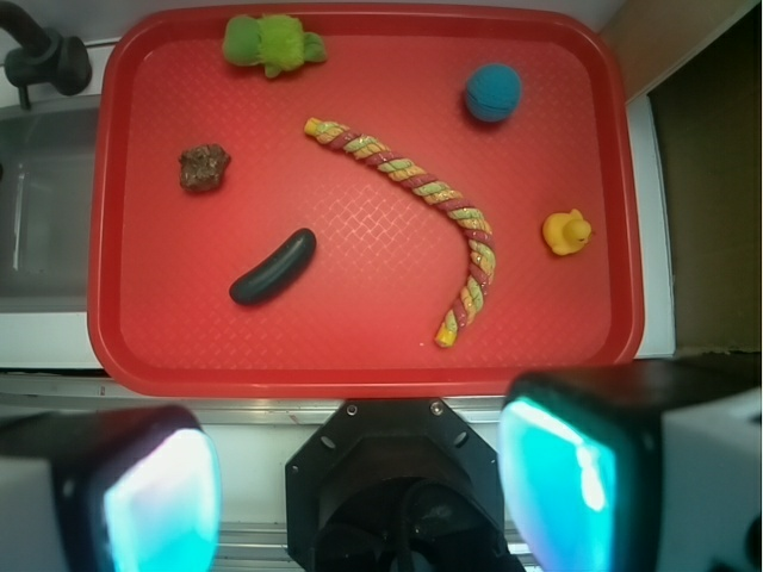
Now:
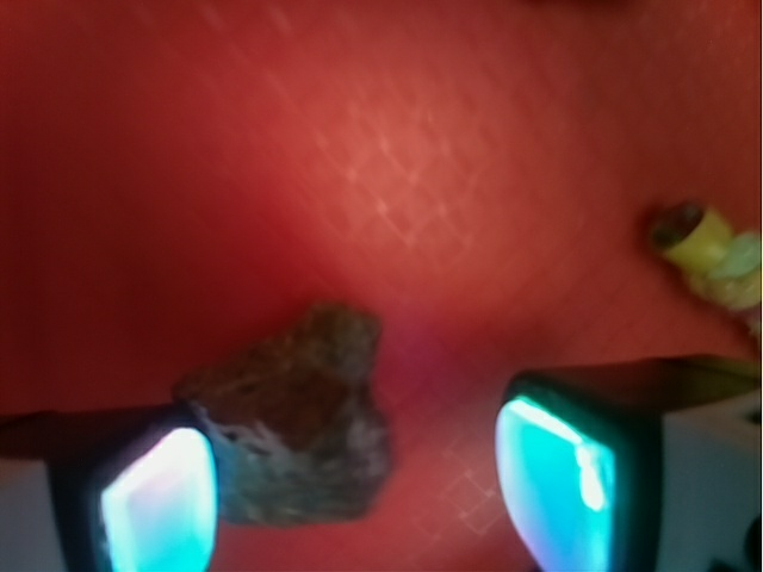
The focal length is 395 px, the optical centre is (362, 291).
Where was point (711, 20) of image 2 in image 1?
[327, 75]
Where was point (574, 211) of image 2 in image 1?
[284, 128]
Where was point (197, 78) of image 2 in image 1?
[194, 109]
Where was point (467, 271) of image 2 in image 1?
[255, 144]
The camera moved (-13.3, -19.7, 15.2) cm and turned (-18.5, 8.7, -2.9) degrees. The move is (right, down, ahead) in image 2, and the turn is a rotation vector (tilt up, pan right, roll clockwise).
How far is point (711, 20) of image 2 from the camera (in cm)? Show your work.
Match in image 1: (327, 75)
Lens distortion: too large to triangulate
Estimated depth ≈ 7.3 cm
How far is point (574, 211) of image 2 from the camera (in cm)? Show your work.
Match in image 1: (284, 128)
Lens distortion: small
Corrected for the turn = (284, 128) rotated by (18.5, -8.7, 2.9) degrees = (207, -73)
Parallax in x = 207 − 574 = -367 px
Pixels from centre = 207 − 362 = -155 px
Depth = (focal length × move right − pixels from centre × move ahead) ÷ parallax = (395 × (-13.3) − (-155) × 15.2) ÷ (-367) = (-5253.5 − (-2356)) ÷ (-367) = -2897.5 ÷ (-367) = 7.9 cm
